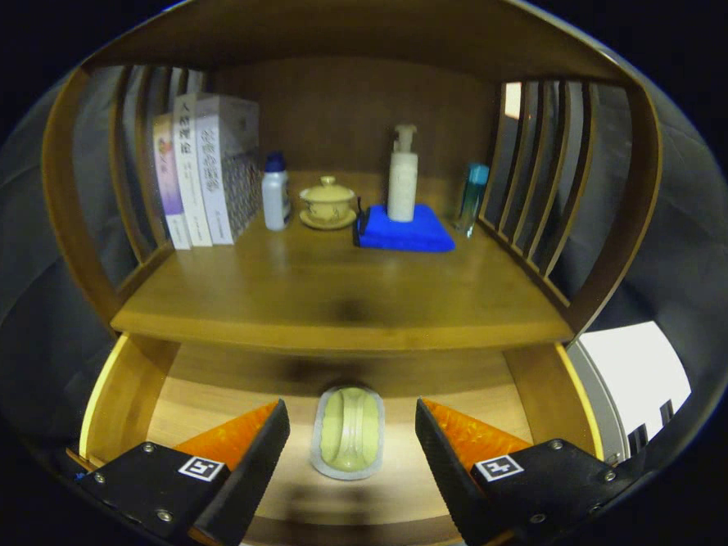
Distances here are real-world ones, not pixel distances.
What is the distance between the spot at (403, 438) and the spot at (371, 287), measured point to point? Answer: 19.9 cm.
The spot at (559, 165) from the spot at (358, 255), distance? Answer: 30.9 cm.
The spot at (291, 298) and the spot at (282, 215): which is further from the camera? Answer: The spot at (282, 215).
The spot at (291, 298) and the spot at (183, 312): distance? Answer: 11.8 cm.
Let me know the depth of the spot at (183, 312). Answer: 22.7 cm.
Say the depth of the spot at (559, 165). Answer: 24.7 cm.
